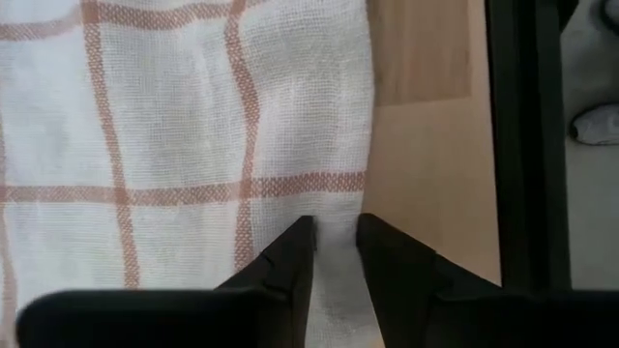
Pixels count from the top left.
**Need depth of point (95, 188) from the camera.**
Point (95, 188) sits about 128 mm away.

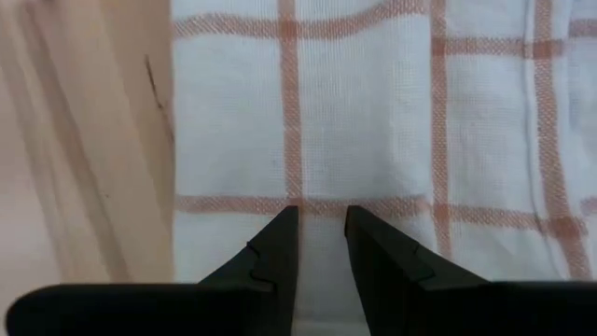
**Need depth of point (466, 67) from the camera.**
Point (466, 67) sits about 115 mm away.

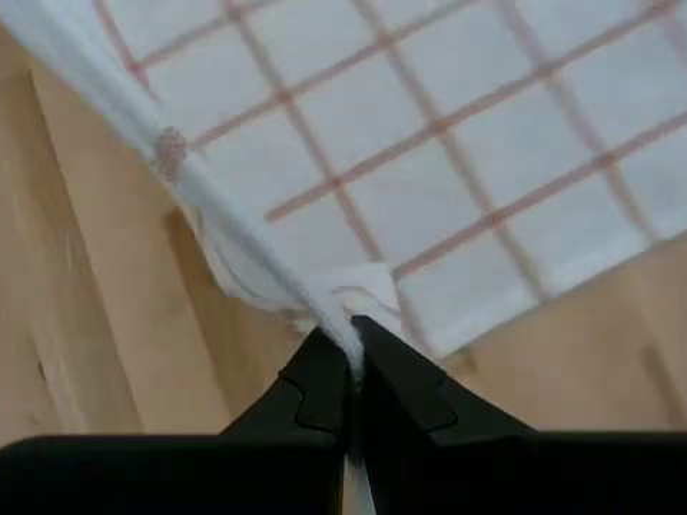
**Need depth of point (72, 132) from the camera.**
Point (72, 132) sits about 252 mm away.

